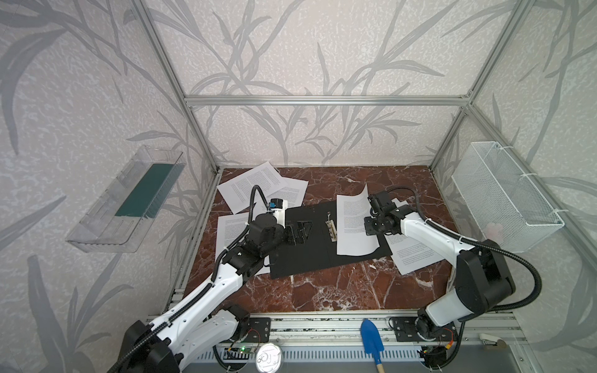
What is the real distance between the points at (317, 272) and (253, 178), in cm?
58.8
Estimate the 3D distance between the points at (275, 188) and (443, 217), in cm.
80.5
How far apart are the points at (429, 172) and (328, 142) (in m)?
0.577
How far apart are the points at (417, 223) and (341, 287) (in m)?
0.412
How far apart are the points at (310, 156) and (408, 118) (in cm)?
51.4
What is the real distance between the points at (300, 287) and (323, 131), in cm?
70.0
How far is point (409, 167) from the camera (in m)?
1.254
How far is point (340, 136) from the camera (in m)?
1.140
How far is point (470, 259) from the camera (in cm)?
45.0
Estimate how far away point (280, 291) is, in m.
0.837
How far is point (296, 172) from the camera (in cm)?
122.2
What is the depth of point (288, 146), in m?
1.183
